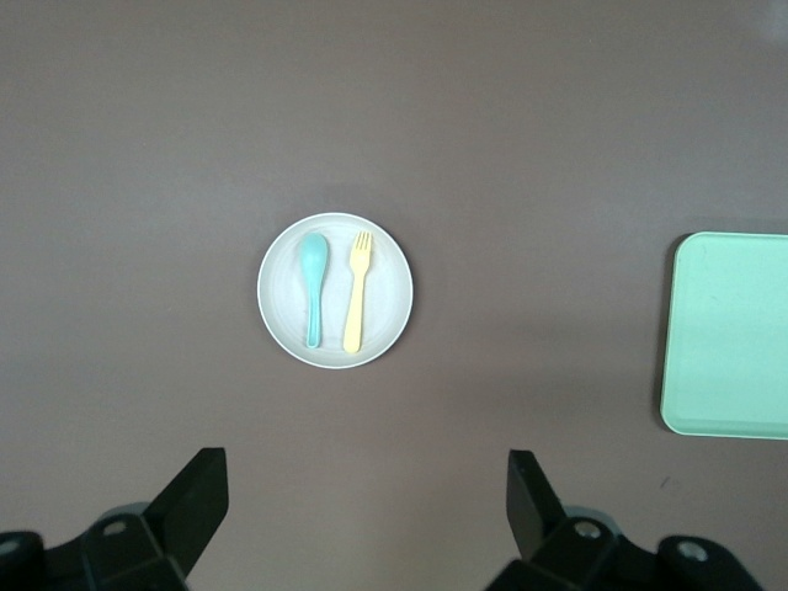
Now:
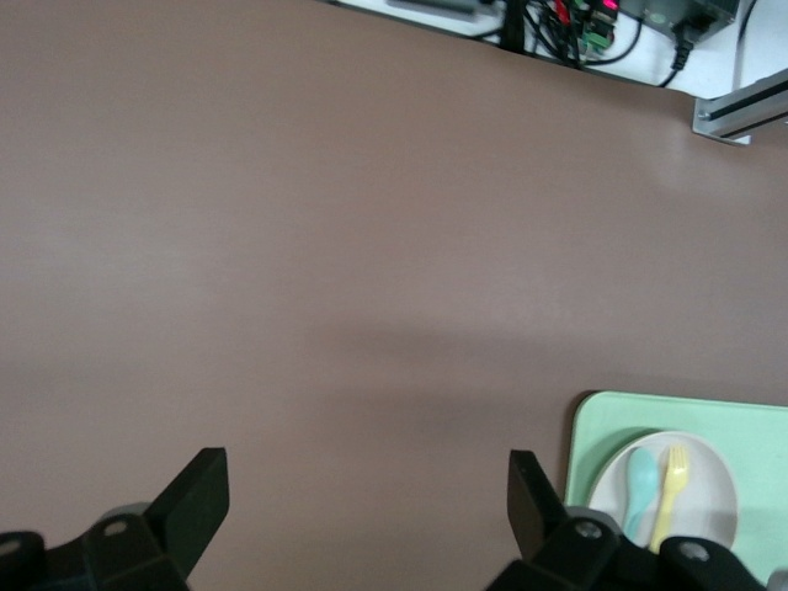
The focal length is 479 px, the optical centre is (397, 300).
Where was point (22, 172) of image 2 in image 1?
[255, 106]
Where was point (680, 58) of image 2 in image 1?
out of view
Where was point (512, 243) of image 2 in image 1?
[608, 112]
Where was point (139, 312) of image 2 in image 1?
[333, 192]
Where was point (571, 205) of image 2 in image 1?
[663, 72]
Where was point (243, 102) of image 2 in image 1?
[388, 32]
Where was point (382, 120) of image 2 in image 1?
[492, 26]
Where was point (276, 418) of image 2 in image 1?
[429, 261]
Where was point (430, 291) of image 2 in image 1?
[539, 159]
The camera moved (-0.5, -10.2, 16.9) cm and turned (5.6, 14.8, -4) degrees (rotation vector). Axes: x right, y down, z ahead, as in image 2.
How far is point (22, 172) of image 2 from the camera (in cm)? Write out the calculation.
Match in image 1: (255, 106)
Lens distortion: small
Corrected for the turn = (255, 106) rotated by (-5.6, -14.8, 4) degrees = (129, 126)
Disparity in x = 129 - 22 = 107 px
Pixels from centre = 129 - 397 = -268 px
Depth = (focal length * move right - pixels from centre * move ahead) / disparity = (479 * (-0.5) - (-268) * 16.9) / 107 = (-239.5 - (-4529.2)) / 107 = 4289.7 / 107 = 40.1 cm
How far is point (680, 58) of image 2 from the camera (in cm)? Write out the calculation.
Match in image 1: out of view, so can't triangulate
Estimated depth: about 54.0 cm
